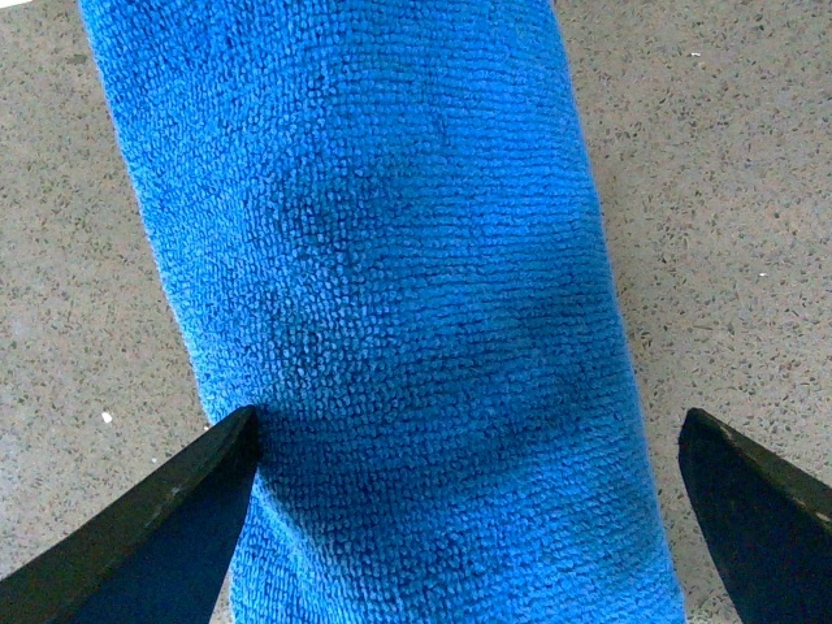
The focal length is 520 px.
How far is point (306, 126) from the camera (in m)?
0.089
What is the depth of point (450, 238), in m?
0.095
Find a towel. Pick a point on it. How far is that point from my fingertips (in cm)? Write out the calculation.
Where the fingertips would meet: at (460, 428), depth ~ 10.2 cm
Towel: at (391, 260), depth ~ 9.1 cm
Ahead = object depth - fingertip depth = 9.1 - 10.2 = -1.1 cm
Right of the fingertips ~ -1.3 cm
Down from the fingertips ~ -3.2 cm
Straight-line distance = sqrt(ahead**2 + right**2 + down**2) = sqrt((-1.1)**2 + (-1.3)**2 + (-3.2)**2) = 3.6 cm
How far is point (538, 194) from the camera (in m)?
0.108
